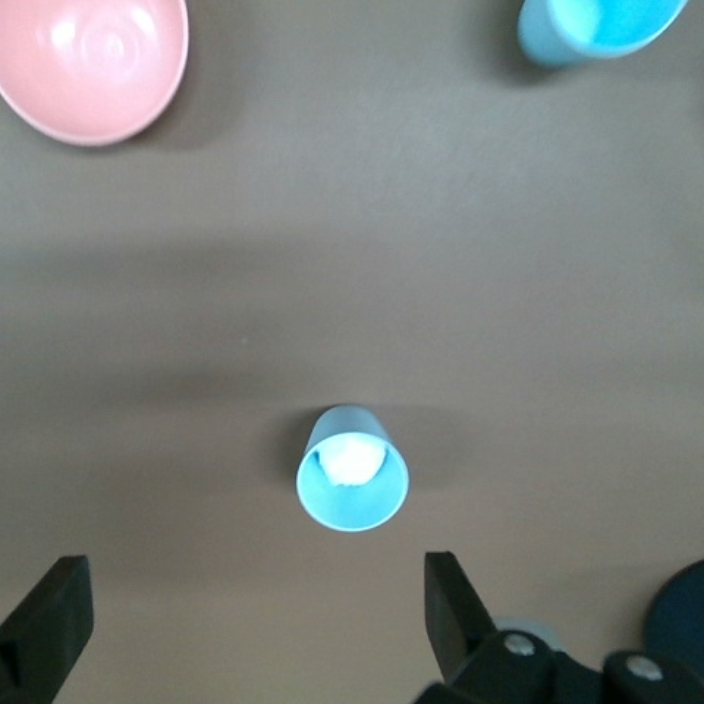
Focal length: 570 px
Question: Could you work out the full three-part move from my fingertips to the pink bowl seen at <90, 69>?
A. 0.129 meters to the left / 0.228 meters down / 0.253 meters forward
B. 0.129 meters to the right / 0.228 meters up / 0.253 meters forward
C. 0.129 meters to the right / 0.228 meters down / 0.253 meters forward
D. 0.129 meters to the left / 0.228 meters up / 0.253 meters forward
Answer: D.

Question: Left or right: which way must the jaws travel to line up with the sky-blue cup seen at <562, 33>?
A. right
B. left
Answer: A.

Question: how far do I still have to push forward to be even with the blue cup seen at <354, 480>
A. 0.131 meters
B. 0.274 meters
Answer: B.

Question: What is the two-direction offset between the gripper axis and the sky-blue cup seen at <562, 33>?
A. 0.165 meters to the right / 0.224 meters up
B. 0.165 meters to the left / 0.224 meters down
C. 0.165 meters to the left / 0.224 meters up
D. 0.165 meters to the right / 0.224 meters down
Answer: A.

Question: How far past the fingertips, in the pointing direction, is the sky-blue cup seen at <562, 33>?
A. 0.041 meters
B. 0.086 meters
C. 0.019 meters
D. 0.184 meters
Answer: D.

